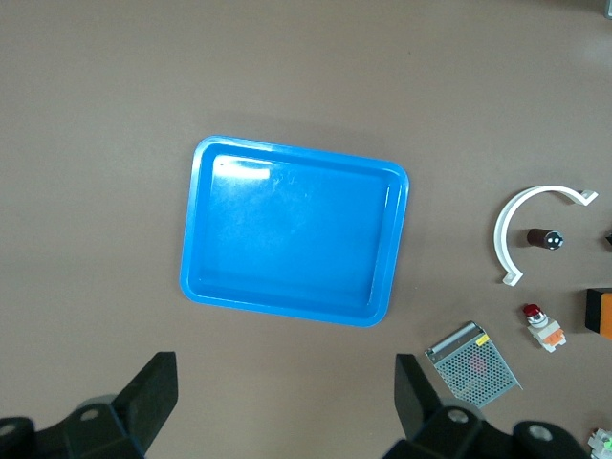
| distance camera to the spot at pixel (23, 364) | 24.6 inches |
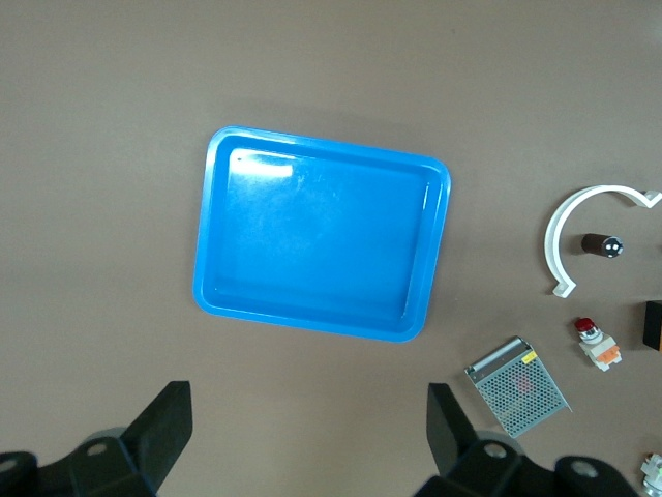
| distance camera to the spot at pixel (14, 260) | 23.0 inches |
